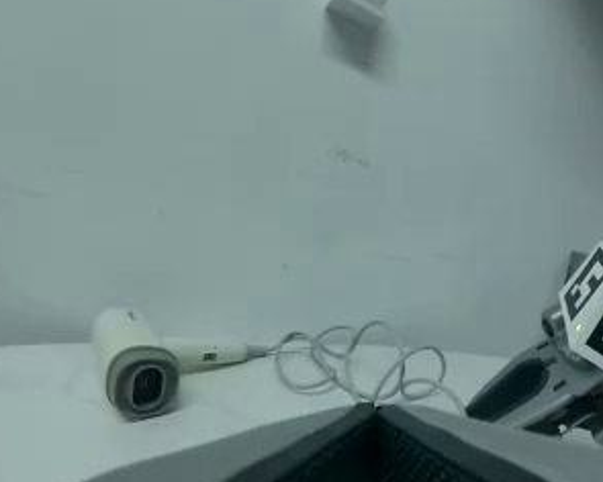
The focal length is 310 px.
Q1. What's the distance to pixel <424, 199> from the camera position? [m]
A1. 0.561

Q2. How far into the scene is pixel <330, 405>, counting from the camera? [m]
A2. 0.334

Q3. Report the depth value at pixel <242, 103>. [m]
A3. 0.419

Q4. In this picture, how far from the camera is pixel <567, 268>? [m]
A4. 0.900

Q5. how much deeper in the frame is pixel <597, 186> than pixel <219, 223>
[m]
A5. 0.506

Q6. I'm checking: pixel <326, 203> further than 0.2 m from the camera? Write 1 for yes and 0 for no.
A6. 1

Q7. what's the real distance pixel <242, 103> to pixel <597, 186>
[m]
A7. 1.440

